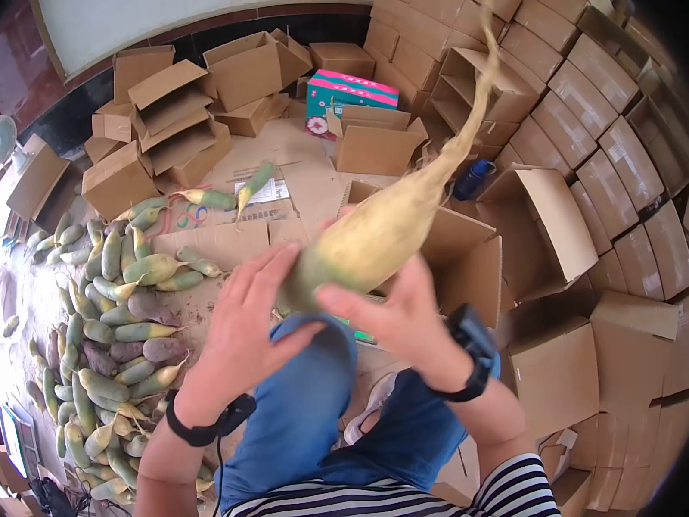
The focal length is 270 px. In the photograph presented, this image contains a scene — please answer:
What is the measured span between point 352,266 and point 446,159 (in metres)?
0.08

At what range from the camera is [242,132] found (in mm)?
921

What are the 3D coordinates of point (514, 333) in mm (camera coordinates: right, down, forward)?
(700, 299, 889)

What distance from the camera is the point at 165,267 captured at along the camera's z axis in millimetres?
634

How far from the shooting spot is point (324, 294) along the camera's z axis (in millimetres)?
176

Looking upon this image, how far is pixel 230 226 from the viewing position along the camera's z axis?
2.547 feet

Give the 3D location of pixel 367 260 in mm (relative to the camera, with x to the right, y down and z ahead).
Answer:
(14, 1, 154)

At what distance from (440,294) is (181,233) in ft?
2.68

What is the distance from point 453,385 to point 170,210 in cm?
99.3

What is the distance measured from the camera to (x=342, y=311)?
0.579ft

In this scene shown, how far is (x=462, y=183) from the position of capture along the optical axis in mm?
963

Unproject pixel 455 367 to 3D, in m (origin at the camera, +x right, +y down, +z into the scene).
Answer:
(0.098, 0.094, 0.203)

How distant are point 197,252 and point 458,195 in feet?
3.29

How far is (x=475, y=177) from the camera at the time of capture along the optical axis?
0.94 meters

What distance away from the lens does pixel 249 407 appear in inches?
9.88

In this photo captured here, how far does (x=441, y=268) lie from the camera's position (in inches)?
29.07

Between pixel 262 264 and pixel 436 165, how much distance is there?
0.15m
